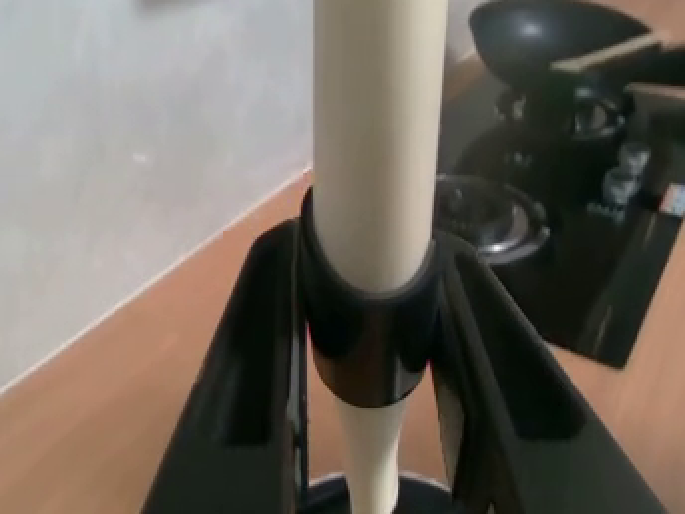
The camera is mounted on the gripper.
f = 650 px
Could you estimate how far point (401, 325) is from the camera? Give it in cm.

9.7 cm

What depth does the camera see point (184, 32) at? Give it in cm.

61.1 cm

Say the depth of point (14, 353). Give it in cm.

59.2 cm

Could you tell me how far apart point (666, 18) and point (14, 353) really are? Give it in cm.

123.2 cm

